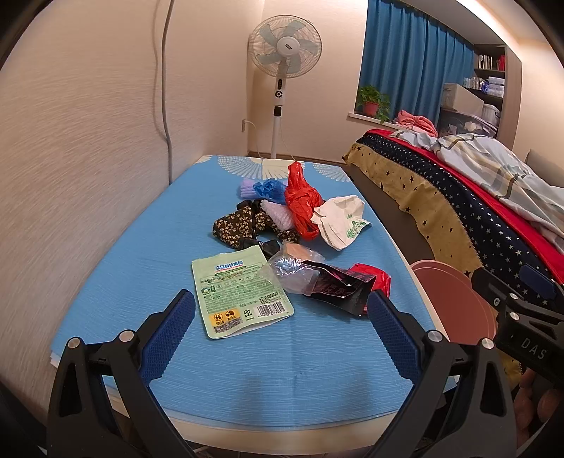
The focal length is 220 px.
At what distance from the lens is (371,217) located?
42.2 cm

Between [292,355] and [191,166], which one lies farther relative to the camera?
[191,166]

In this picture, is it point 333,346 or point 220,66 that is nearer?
point 333,346

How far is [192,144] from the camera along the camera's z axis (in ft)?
1.795

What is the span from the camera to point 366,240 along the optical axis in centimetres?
36.5

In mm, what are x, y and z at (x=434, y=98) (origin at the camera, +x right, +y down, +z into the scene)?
(1769, -1542, 1715)

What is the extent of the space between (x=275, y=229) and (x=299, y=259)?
7.7cm

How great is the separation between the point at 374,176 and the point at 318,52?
859 mm

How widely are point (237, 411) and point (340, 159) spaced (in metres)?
1.774

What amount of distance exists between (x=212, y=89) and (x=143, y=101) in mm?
398

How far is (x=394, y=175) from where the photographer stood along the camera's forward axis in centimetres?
76.3

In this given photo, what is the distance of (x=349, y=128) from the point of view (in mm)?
1522

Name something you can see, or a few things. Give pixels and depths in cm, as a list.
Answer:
- blue table (141,268): 24.9 cm

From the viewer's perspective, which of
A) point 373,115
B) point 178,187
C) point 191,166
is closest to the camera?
point 178,187

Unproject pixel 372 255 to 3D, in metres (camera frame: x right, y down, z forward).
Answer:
(0.145, 0.042, 0.332)

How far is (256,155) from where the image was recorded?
160.1cm

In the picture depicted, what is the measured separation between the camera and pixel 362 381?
16.6 cm

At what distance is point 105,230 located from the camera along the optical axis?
250 mm
